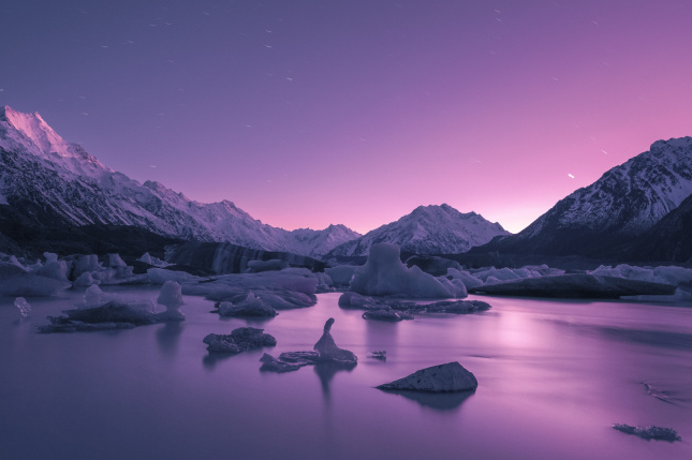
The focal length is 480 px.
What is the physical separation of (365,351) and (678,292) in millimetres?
19790

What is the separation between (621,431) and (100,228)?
79.6 metres

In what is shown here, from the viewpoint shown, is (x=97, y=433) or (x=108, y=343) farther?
(x=108, y=343)

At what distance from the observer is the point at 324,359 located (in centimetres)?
547

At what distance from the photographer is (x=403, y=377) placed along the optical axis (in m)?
4.36

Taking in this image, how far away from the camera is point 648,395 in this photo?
13.2ft

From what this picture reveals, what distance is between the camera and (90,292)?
10.0 metres

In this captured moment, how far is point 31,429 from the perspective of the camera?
320 centimetres

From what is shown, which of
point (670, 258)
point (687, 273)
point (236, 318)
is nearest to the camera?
point (236, 318)

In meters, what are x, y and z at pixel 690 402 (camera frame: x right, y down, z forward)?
(2.91, 1.47, 3.74)

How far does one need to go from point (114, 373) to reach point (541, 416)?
3968 millimetres

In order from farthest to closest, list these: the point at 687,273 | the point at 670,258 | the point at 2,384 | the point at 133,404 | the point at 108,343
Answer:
the point at 670,258 → the point at 687,273 → the point at 108,343 → the point at 2,384 → the point at 133,404

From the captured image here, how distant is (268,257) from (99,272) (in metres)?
9.27

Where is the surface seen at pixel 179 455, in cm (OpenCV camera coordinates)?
(-91, 126, 270)

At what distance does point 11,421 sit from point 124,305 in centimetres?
532

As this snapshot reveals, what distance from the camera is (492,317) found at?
11.6 meters

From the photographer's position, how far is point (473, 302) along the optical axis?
1331cm

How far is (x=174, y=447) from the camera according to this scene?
283 cm

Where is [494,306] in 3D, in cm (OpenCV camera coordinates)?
(522, 270, 1620)

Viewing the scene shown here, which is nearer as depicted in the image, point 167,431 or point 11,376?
point 167,431

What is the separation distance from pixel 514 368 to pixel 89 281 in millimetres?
17387

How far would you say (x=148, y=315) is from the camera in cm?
874

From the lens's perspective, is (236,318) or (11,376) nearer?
(11,376)
